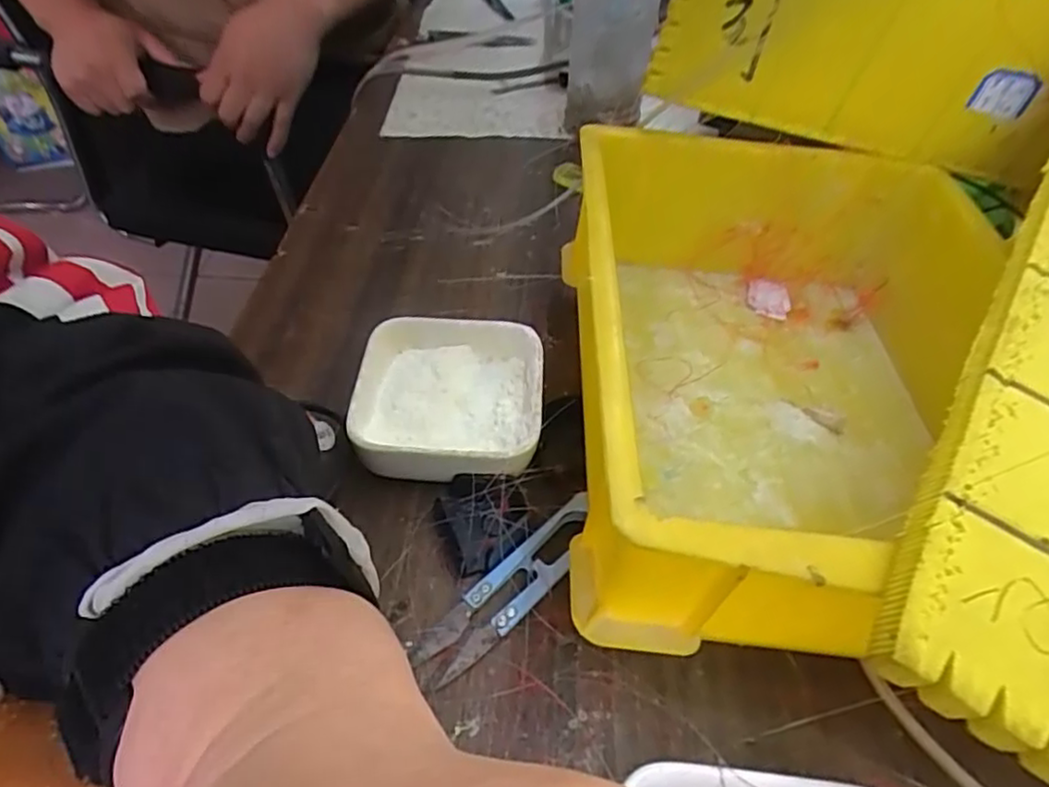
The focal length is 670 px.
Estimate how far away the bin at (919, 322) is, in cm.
27.1
